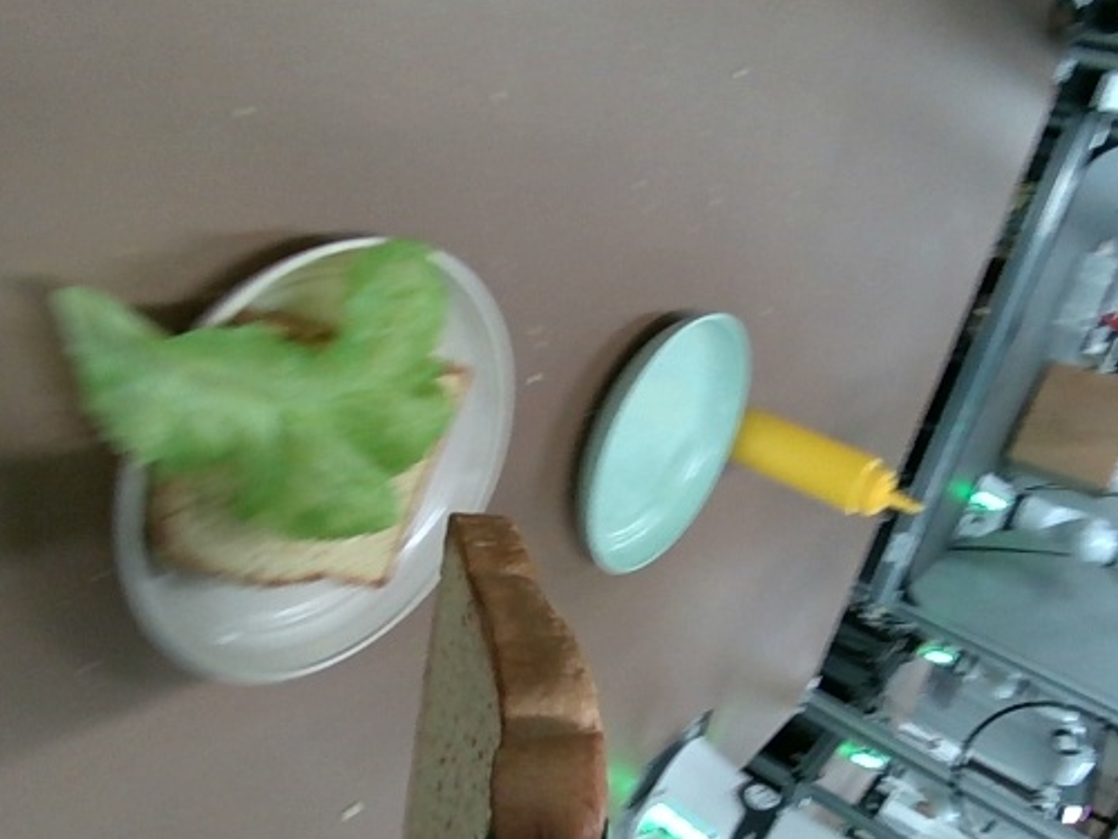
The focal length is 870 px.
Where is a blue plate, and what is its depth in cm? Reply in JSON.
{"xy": [669, 419], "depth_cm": 65.8}
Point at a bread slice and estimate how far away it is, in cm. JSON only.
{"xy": [197, 535], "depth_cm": 32.6}
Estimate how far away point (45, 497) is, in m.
0.296
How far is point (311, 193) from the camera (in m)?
0.331
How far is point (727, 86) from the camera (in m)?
0.538
